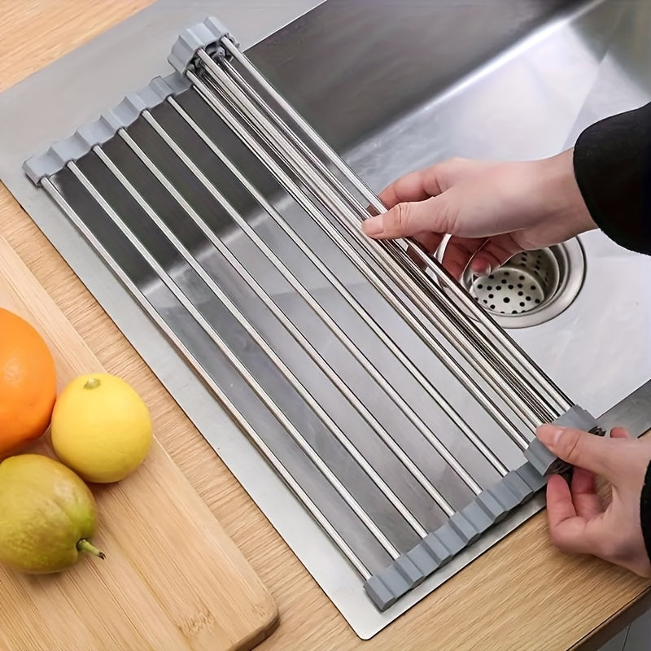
**Question:** From this vantage point, how far off is the yellow lemon at x=101, y=428?
**Answer:** Approximately 0.872 m

**Question:** What's the camera's distance to the spot at x=415, y=28?
**Answer:** Approximately 1.206 m

**Question:** Now find how far the yellow lemon at x=101, y=428 is from the spot at x=283, y=538.
**Answer:** Approximately 0.143 m

**Question:** How far does the spot at x=84, y=329 lie from the point of view of this shot?
**Answer:** Approximately 0.976 m

**Question:** What is the distance between the camera and the spot at x=613, y=460?
**Answer:** Approximately 0.902 m

**Question:** how far is the spot at x=84, y=329 from the spot at x=613, y=460 in real life
**Answer:** Approximately 0.376 m

**Question:** What's the camera's distance to the spot at x=283, y=538?
**Answer:** Approximately 0.913 m

